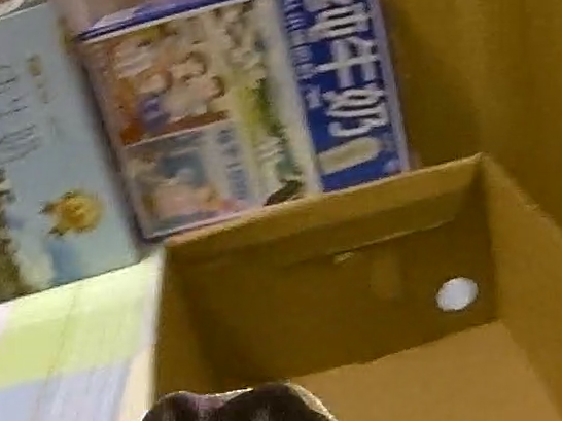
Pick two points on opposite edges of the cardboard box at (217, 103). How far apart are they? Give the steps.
Actual size ≈ 27.0 cm
Edge pixels: (109, 133), (389, 57)
Size in pixels = sqrt((389 - 109)^2 + (133 - 57)^2) = 290 px
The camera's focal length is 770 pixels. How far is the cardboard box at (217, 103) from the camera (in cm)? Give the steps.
Distance = focal length * actual size / size in pixels = 770 * 27.0 / 290 = 71.7 cm
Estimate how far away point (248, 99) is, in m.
0.69
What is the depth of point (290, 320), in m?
0.51
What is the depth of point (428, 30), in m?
0.76
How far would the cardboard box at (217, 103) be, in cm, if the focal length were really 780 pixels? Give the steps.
Distance = focal length * actual size / size in pixels = 780 * 27.0 / 290 = 72.6 cm
